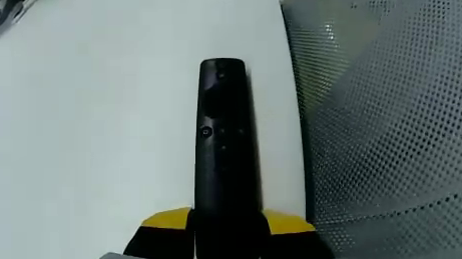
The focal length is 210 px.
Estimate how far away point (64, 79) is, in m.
0.187
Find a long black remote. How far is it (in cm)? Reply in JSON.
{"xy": [226, 217], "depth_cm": 10.6}
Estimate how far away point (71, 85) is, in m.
0.182
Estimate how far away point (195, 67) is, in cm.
18.7
